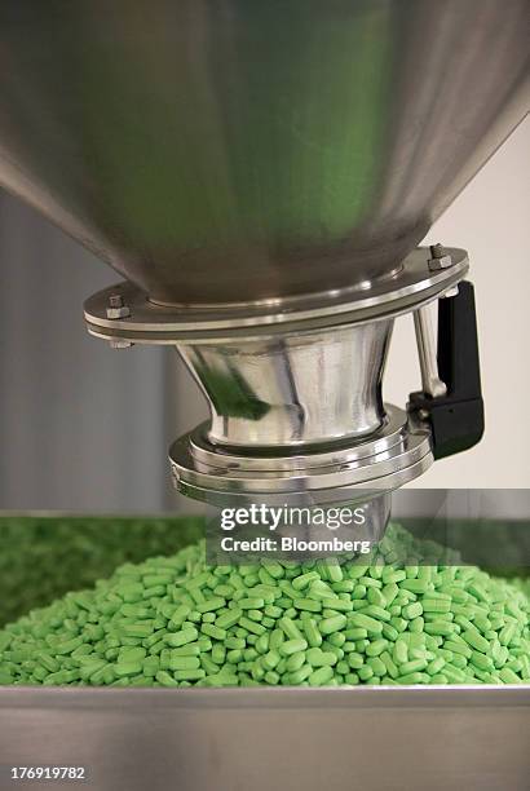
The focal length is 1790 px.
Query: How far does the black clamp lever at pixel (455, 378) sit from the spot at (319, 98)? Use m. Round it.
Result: 0.31 m.
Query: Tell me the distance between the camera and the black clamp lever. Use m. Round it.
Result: 1.09 m.
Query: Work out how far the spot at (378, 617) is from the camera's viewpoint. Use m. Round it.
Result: 1.22 m.
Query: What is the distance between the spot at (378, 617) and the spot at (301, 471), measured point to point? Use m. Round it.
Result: 0.28 m.
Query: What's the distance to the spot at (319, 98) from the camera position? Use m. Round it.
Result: 0.82 m.
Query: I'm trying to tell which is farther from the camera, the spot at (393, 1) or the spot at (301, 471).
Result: The spot at (301, 471).
